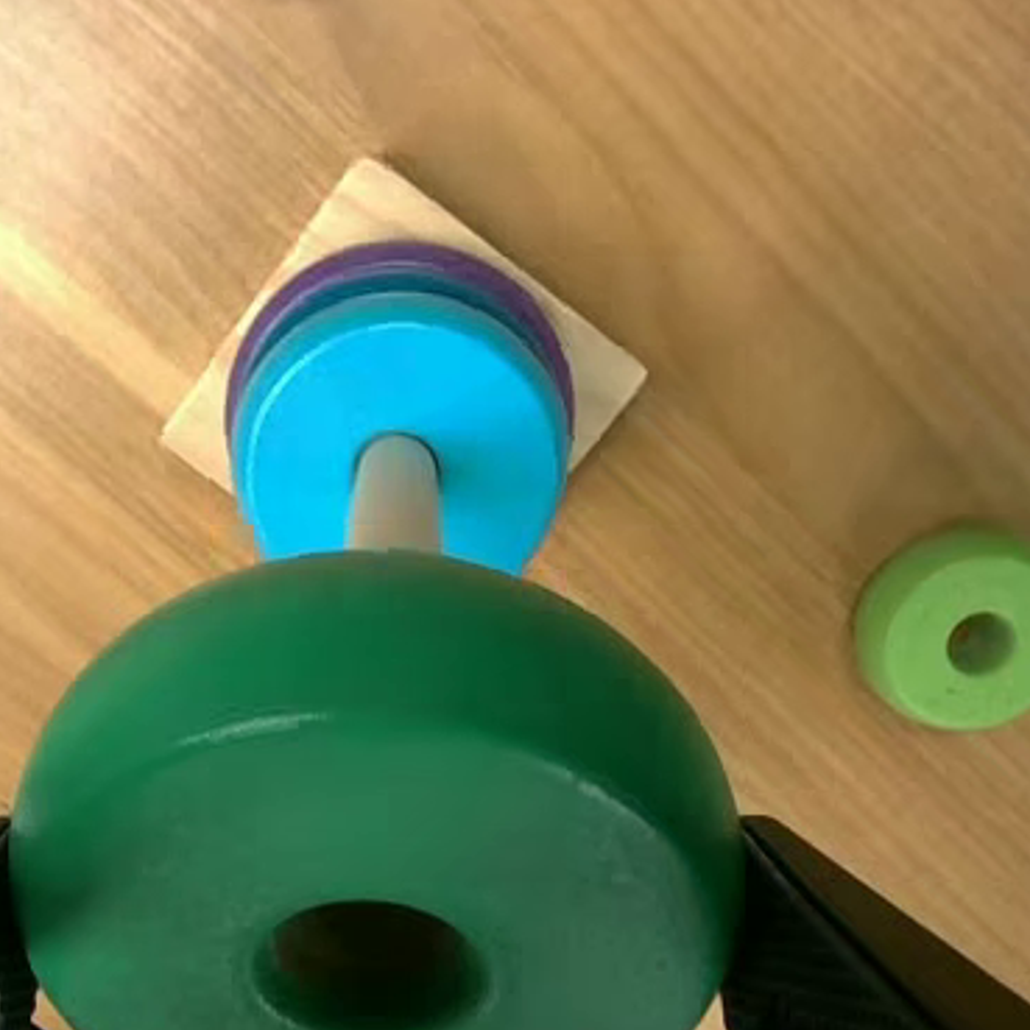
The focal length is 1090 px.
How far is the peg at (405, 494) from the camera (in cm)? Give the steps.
Physical span ≈ 1.4 cm
Edge pixels: (353, 491), (439, 496)
Span in pixels = √((439 - 353)² + (496 - 491)²) = 86 px
Depth = focal length · physical span / span in pixels = 1090 · 1.4 / 86 = 17.7 cm
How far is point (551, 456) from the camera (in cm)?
20.5
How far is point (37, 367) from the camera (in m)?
0.27
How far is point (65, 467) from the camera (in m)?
0.28
